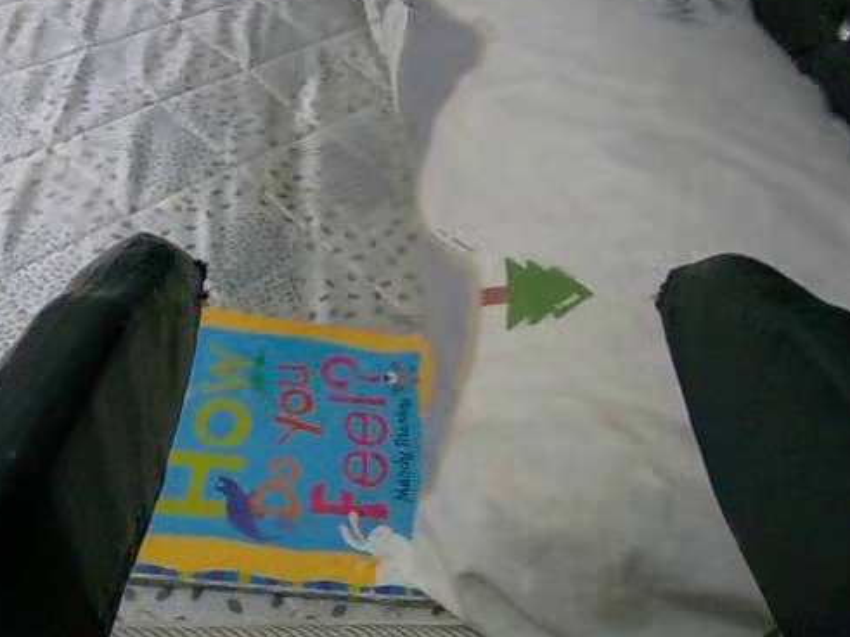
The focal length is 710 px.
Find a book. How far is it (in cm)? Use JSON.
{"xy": [293, 483], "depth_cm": 40.8}
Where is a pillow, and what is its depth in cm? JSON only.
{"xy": [615, 130], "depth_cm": 41.3}
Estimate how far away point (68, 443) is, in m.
0.062
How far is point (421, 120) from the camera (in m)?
0.513
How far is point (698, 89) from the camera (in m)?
0.430
